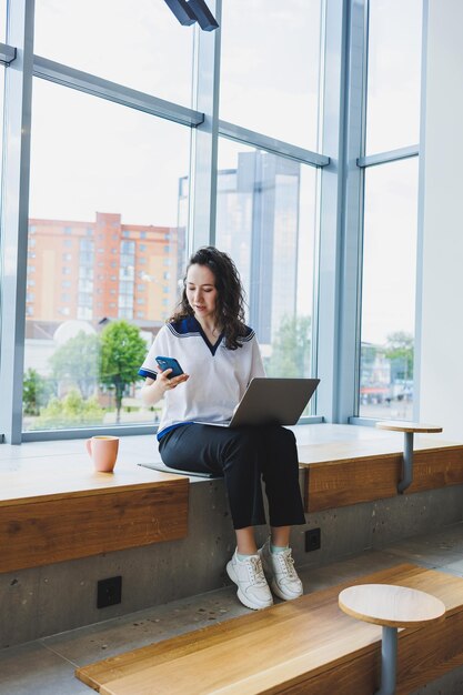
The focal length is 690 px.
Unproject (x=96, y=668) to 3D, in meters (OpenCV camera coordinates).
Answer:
(-0.34, 0.81, 1.74)

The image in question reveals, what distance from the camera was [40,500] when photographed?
6.22 ft

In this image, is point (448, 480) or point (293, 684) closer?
point (293, 684)

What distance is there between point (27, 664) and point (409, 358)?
3.59 meters

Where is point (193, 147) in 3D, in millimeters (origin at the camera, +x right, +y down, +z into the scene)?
(-237, -1258, 4340)

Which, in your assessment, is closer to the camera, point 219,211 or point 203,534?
point 203,534

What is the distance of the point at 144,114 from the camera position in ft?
13.6

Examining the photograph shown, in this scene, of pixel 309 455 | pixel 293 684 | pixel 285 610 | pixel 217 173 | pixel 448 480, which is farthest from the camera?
pixel 217 173

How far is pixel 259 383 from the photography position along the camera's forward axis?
7.12ft

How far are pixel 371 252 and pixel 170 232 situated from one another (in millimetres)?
1651

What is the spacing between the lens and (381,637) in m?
1.91

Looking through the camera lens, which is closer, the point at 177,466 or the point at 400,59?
the point at 177,466

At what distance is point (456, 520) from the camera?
3625 mm

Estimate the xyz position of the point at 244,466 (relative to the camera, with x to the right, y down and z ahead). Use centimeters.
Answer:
(4, 39, 225)

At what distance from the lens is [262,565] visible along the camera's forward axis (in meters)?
2.45

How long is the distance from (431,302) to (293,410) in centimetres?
213

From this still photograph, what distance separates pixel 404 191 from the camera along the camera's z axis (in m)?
4.92

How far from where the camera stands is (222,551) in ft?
8.08

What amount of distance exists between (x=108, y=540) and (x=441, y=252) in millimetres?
2893

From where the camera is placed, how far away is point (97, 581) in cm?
208

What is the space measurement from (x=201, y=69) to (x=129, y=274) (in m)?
1.35

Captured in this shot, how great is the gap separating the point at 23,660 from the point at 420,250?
11.8 feet

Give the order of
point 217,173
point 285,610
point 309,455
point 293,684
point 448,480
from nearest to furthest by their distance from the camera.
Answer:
point 293,684, point 285,610, point 309,455, point 448,480, point 217,173
